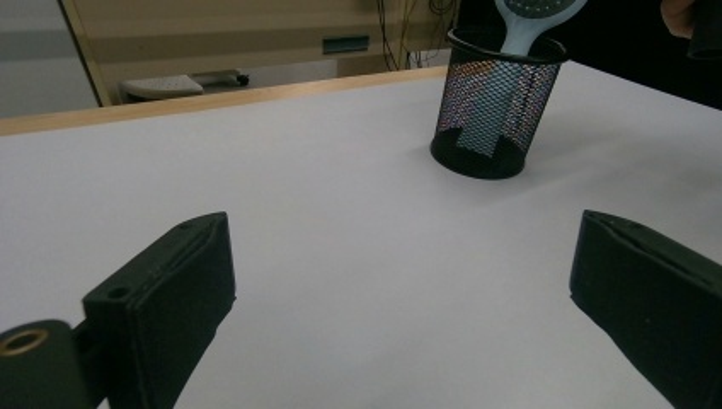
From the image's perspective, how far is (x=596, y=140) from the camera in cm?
37.3

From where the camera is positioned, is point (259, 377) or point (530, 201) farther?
point (530, 201)

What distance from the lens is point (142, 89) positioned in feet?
5.45

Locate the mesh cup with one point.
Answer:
(496, 106)

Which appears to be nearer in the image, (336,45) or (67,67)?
(67,67)

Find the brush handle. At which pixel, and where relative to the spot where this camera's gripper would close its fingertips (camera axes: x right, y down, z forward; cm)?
(523, 21), offset (11.5, -14.8, 16.8)

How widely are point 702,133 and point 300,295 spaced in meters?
0.47

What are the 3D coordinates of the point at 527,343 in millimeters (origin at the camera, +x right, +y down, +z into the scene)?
(82, 69, 182)

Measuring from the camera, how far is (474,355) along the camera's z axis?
175 mm

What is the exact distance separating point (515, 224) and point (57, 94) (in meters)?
1.37

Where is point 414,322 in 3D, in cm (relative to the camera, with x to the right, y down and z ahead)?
(2.7, 6.0, 18.7)

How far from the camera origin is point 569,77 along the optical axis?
53.9 centimetres

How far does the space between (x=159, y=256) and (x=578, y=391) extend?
0.590 ft

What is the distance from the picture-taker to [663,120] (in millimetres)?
427

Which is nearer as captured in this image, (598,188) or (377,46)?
(598,188)

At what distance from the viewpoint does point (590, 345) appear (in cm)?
18.3

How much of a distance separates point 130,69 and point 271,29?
0.49 metres

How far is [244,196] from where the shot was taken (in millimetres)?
262

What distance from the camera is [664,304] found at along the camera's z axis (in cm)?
6.7
